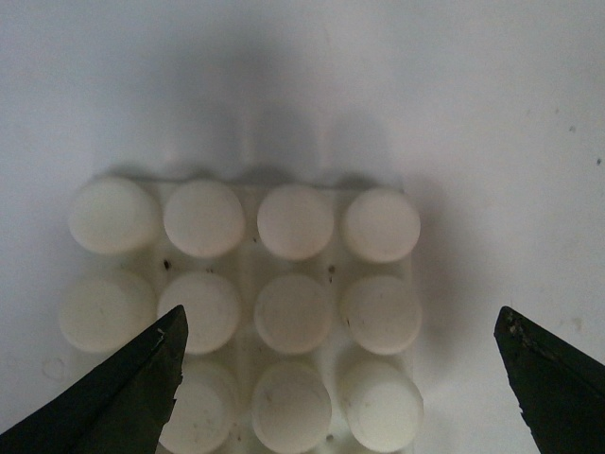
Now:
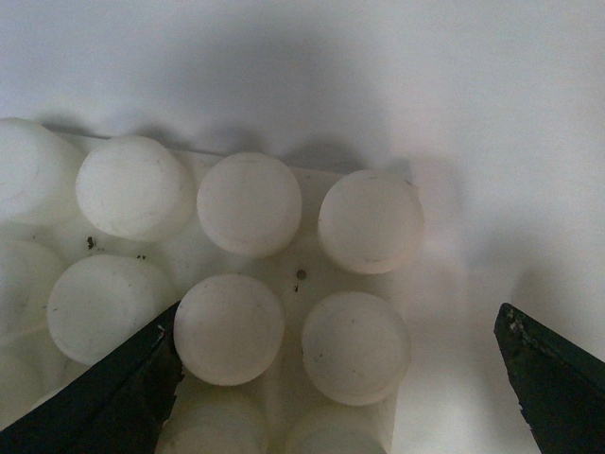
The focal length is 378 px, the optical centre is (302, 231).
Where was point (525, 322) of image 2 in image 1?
on the gripper
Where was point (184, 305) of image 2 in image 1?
moved
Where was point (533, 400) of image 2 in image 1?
on the gripper
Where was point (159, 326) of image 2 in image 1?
on the gripper
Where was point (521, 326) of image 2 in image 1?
on the gripper
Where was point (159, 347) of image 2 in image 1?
on the gripper
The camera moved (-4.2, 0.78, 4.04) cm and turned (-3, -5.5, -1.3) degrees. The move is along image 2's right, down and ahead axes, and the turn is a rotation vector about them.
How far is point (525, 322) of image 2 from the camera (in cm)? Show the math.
Match in image 1: it moves with the camera, so can't triangulate
Depth ~ 8.9 cm
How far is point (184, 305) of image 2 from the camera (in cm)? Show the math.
Match in image 1: it moved, so can't triangulate
Depth ~ 8.7 cm
